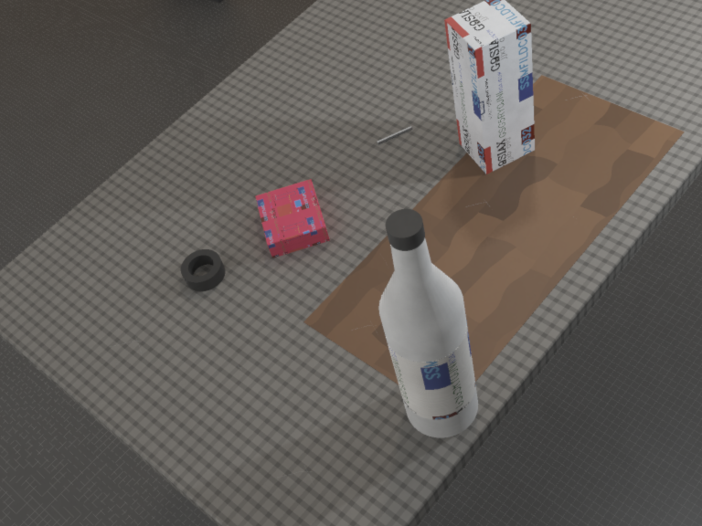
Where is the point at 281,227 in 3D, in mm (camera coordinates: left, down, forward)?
(85, -43, 1126)

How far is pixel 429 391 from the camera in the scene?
0.873m

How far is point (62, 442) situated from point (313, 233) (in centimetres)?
101.8

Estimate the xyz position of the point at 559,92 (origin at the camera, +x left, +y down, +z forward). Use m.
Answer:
(-0.275, -0.225, 1.219)

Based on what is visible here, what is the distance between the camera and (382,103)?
1.267m

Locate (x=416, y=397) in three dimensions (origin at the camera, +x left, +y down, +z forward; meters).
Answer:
(-0.063, 0.130, 0.892)

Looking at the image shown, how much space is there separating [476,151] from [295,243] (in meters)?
0.252

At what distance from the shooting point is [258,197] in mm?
1163

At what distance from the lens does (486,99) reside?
1060mm

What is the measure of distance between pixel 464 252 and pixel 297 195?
0.730 feet

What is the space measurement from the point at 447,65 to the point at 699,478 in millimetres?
862

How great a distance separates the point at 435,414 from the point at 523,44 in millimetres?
423

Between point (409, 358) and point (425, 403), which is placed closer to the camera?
point (409, 358)

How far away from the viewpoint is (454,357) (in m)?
0.841

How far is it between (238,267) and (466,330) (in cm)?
38.4

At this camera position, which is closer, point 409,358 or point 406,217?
point 406,217

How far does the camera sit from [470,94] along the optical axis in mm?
1075

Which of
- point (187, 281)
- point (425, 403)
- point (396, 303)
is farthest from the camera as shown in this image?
point (187, 281)

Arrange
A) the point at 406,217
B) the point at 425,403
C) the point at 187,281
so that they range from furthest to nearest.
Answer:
the point at 187,281, the point at 425,403, the point at 406,217

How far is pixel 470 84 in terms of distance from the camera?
41.72 inches

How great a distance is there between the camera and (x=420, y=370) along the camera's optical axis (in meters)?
0.844

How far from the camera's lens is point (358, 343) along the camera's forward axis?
1036 mm

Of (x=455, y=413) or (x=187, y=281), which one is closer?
(x=455, y=413)
